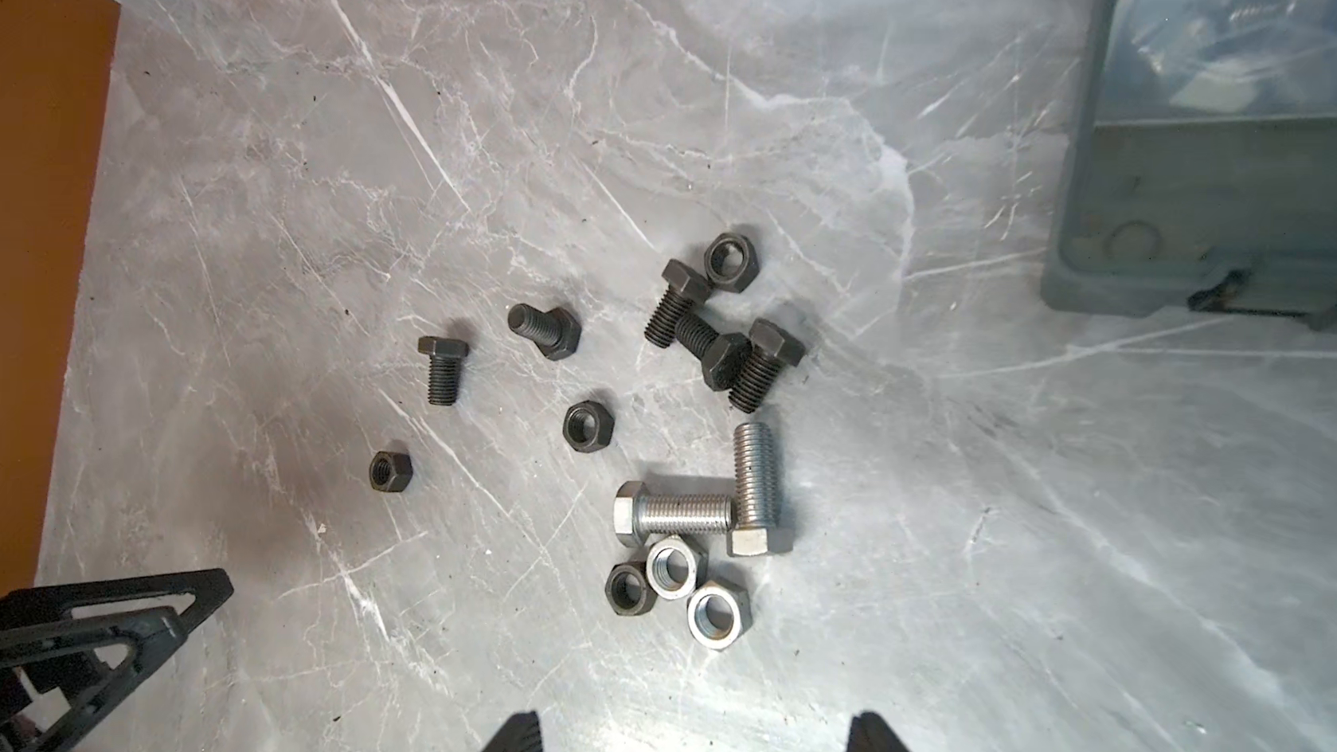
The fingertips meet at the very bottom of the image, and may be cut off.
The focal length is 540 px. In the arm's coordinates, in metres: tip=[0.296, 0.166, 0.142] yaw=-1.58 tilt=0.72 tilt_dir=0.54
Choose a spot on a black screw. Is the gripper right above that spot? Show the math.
Black screw: pixel (447, 351)
Spot straight below the gripper: (824, 612)
Offset right in the image ~ -0.187 m
Offset up in the image ~ 0.115 m
Image right, in the arm's axes = (cos(yaw), sin(yaw)) = (cos(-1.58), sin(-1.58)) = (-0.009, -1.000)
Image up, in the arm's axes = (-sin(yaw), cos(yaw)) = (1.000, -0.009)
Move = offset right * image right + offset up * image up = -0.187 * (-0.009, -1.000) + 0.115 * (1.000, -0.009) = (0.117, 0.186) m
New position = tip + move = (0.296, 0.166) + (0.117, 0.186) = (0.413, 0.352) m
Distance to move = sqrt(0.117**2 + 0.186**2) = 0.220 m
Lined up (within 0.02 m)? 0.220 >= 0.02, so no
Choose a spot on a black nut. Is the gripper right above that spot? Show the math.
Black nut: pixel (585, 424)
Spot straight below the gripper: (824, 612)
Offset right in the image ~ -0.111 m
Offset up in the image ~ 0.076 m
Image right, in the arm's axes = (cos(yaw), sin(yaw)) = (cos(-1.58), sin(-1.58)) = (-0.009, -1.000)
Image up, in the arm's axes = (-sin(yaw), cos(yaw)) = (1.000, -0.009)
Move = offset right * image right + offset up * image up = -0.111 * (-0.009, -1.000) + 0.076 * (1.000, -0.009) = (0.077, 0.110) m
New position = tip + move = (0.296, 0.166) + (0.077, 0.110) = (0.373, 0.276) m
Distance to move = sqrt(0.077**2 + 0.110**2) = 0.134 m
Lined up (within 0.02 m)? 0.134 >= 0.02, so no
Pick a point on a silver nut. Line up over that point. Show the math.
Silver nut: pixel (718, 610)
Spot straight below the gripper: (824, 612)
Offset right in the image ~ -0.043 m
Offset up in the image ~ -0.001 m
Image right, in the arm's axes = (cos(yaw), sin(yaw)) = (cos(-1.58), sin(-1.58)) = (-0.009, -1.000)
Image up, in the arm's axes = (-sin(yaw), cos(yaw)) = (1.000, -0.009)
Move = offset right * image right + offset up * image up = -0.043 * (-0.009, -1.000) + (-0.001) * (1.000, -0.009) = (-0.001, 0.043) m
New position = tip + move = (0.296, 0.166) + (-0.001, 0.043) = (0.295, 0.209) m
Distance to move = sqrt((-0.001)**2 + 0.043**2) = 0.043 m
Lined up to begin with (within 0.02 m)? 0.043 >= 0.02, so no
